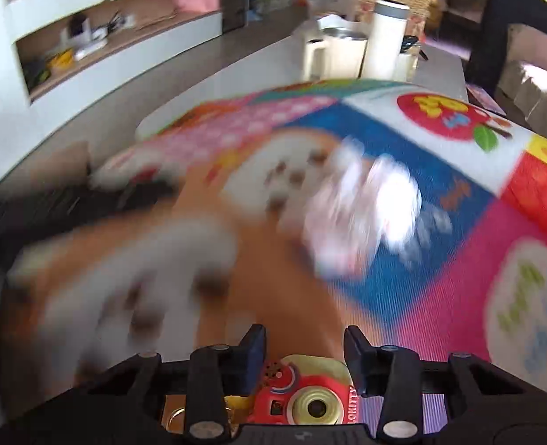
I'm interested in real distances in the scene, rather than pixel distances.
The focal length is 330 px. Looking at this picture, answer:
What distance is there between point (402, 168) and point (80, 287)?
265mm

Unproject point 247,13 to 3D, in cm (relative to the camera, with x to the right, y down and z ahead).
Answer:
(-27.6, -190.9, 255.6)

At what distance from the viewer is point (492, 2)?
138.3cm

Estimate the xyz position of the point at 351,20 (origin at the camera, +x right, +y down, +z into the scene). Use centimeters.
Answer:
(18.3, -51.9, 70.6)

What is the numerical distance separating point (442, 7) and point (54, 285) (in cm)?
385.9

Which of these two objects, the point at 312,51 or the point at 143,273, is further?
the point at 312,51

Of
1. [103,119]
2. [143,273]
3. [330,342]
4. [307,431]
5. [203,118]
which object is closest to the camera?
[307,431]

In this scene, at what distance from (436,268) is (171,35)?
2226mm

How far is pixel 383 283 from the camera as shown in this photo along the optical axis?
189 mm

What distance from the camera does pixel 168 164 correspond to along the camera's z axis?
27.5 centimetres

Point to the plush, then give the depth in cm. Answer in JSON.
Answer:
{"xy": [360, 217], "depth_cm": 20.4}

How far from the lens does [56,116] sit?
1.341m

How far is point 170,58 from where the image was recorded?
6.420 feet

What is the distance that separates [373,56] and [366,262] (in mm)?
504

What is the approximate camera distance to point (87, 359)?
0.487ft

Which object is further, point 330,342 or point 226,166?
point 226,166

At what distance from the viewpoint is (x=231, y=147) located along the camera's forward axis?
28.4cm

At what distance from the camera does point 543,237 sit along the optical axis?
219 millimetres
